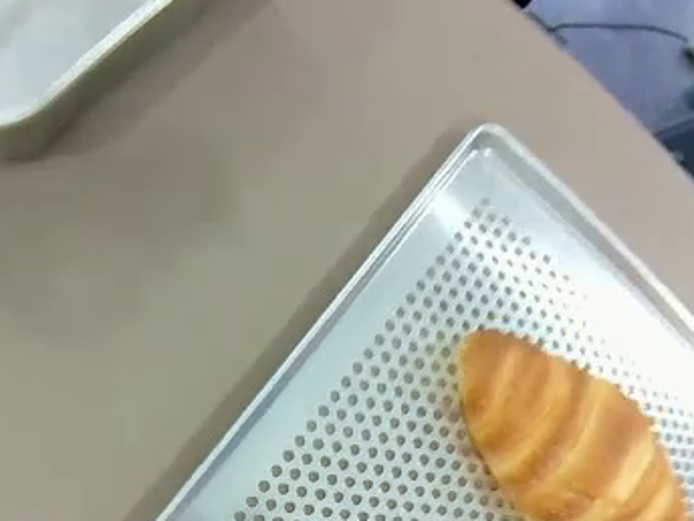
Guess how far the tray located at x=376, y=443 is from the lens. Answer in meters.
approximately 0.309 m
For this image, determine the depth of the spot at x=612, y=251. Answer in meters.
approximately 0.362 m
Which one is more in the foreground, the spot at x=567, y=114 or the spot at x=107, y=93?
the spot at x=107, y=93
